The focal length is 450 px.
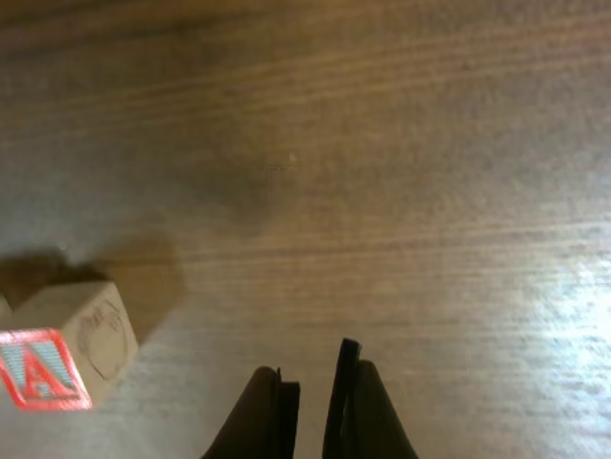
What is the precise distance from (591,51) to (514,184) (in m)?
0.036

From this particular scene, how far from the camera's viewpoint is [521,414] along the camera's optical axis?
0.493ft

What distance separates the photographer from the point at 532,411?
14.9 cm

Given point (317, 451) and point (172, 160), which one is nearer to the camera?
point (172, 160)

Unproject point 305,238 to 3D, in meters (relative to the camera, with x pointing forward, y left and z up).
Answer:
(0.138, 0.000, -0.003)

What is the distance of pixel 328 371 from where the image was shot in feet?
0.510

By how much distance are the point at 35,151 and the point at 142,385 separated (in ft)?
0.311

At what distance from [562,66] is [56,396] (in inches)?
6.73

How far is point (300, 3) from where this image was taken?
11.5 cm

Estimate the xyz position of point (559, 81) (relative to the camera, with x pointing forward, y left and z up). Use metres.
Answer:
(0.113, -0.063, 0.037)

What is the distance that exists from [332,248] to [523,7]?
0.260 ft

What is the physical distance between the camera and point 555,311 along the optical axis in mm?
135

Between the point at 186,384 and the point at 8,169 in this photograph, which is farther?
the point at 186,384

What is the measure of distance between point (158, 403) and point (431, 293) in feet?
0.375

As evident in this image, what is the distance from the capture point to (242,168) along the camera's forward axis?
13.3cm

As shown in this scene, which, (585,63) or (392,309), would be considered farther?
(392,309)

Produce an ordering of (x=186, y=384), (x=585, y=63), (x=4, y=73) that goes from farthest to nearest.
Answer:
(x=186, y=384) → (x=4, y=73) → (x=585, y=63)

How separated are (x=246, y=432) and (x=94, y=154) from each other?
0.109 meters

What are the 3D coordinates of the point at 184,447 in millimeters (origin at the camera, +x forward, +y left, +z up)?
(181, 50, -89)

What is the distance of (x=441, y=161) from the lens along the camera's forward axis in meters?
0.124

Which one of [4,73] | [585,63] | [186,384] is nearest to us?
[585,63]

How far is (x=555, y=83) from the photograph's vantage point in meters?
0.113

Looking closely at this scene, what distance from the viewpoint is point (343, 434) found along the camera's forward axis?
76mm
